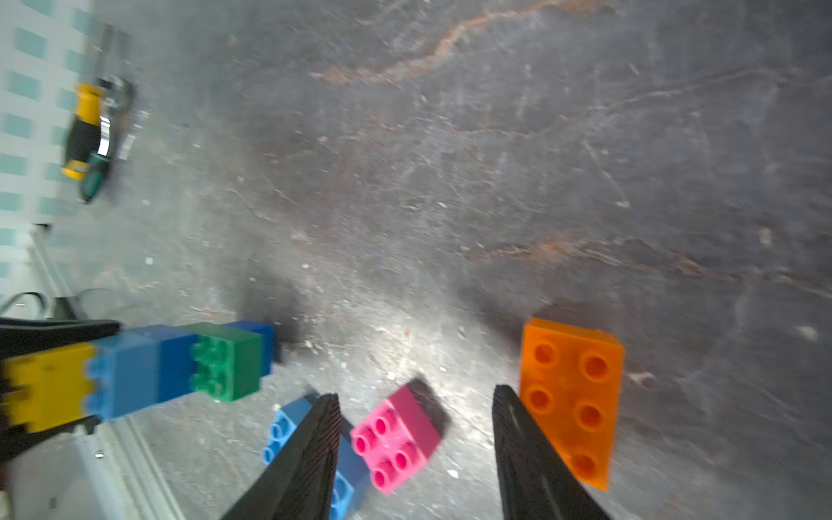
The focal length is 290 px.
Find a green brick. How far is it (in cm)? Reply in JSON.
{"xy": [226, 354], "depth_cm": 16.1}
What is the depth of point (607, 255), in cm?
11.8
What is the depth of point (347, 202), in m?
0.18
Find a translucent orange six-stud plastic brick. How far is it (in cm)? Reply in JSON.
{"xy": [573, 358], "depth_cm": 10.4}
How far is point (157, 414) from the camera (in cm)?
28.7
